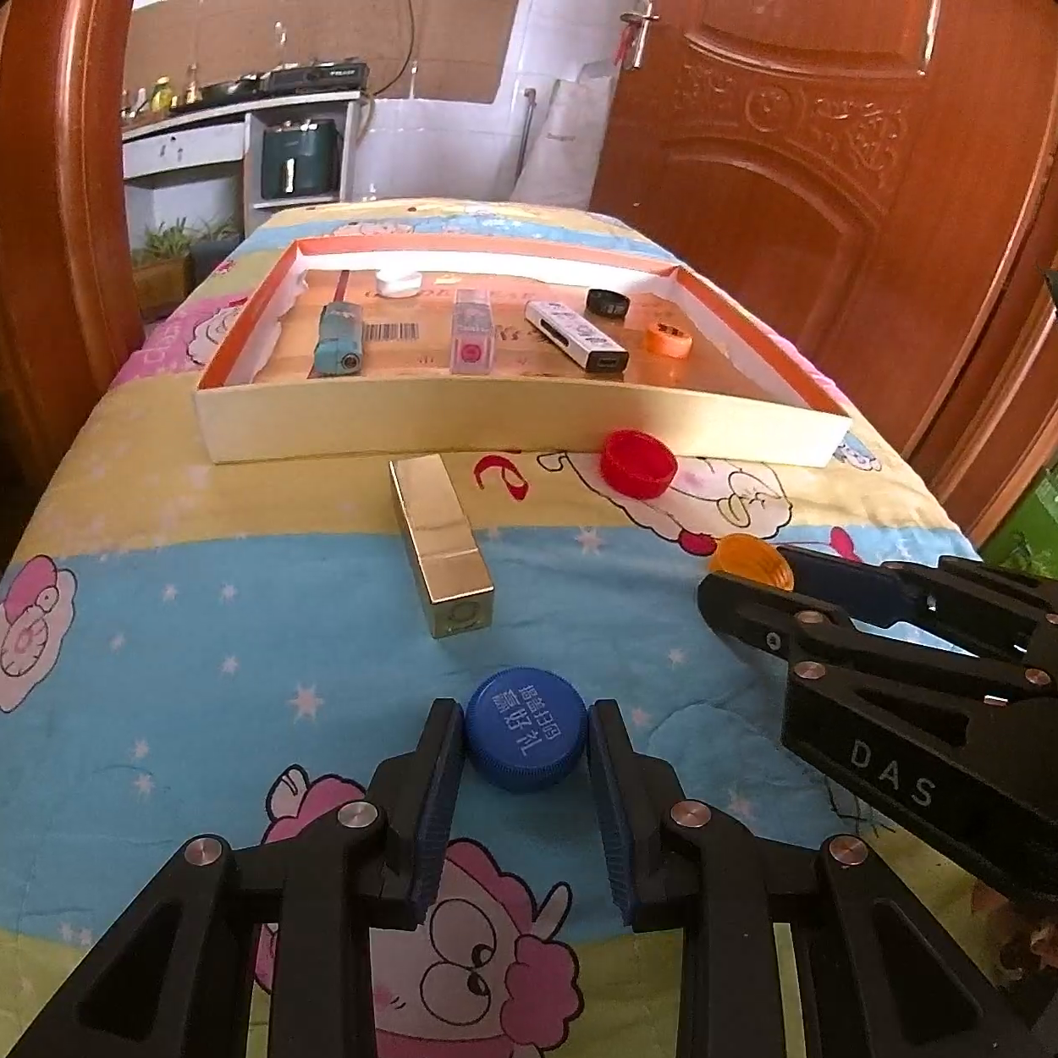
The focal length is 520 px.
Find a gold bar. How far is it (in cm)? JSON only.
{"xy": [455, 586], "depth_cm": 13.9}
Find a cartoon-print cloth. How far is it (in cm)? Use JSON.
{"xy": [206, 647], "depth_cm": 12.8}
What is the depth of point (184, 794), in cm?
10.1
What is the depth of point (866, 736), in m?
0.08
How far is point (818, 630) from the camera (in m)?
0.11
